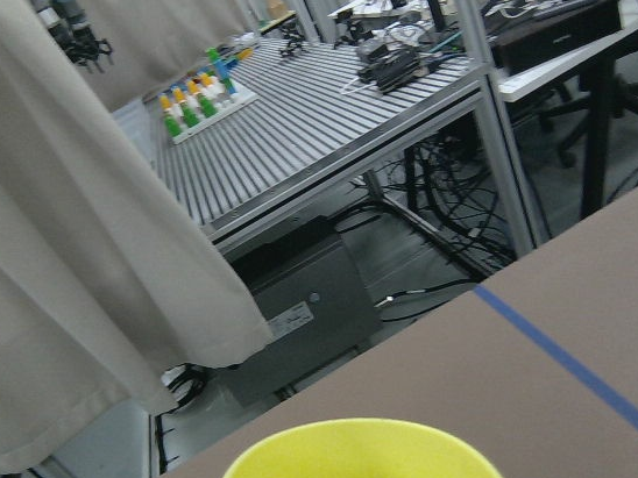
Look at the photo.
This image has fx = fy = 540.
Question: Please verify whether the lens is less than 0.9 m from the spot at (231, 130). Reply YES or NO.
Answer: NO

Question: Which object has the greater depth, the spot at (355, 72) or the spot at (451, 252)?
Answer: the spot at (451, 252)

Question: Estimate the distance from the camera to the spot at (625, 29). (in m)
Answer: 1.03 m

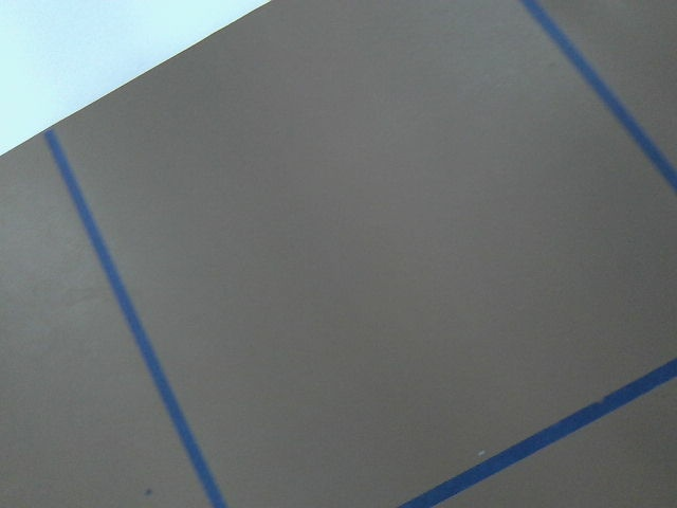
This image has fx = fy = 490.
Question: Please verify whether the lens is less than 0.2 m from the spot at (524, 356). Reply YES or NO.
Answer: NO

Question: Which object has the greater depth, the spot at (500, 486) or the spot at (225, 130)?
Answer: the spot at (225, 130)

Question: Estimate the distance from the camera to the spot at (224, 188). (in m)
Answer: 0.40 m

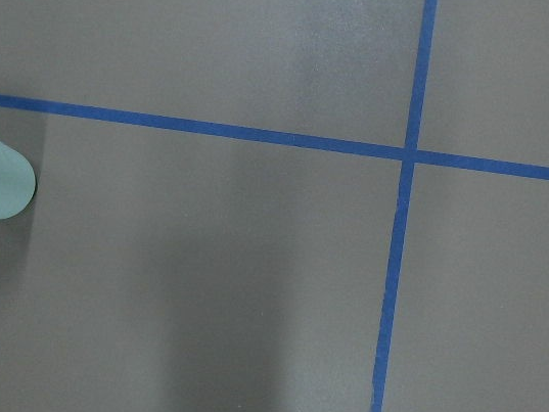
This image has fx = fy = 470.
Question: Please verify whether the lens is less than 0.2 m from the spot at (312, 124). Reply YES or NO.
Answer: NO

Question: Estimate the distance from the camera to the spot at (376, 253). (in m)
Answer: 0.37 m

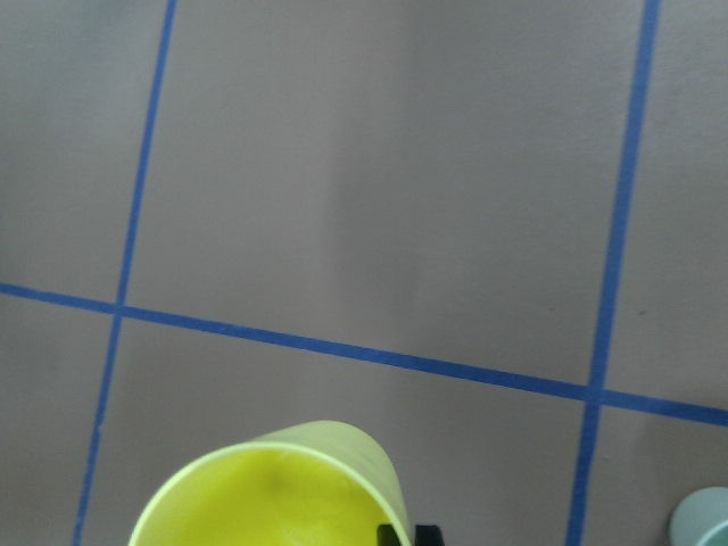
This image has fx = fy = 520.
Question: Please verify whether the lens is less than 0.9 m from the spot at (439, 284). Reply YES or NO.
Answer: YES

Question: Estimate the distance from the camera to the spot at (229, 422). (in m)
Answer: 0.42 m

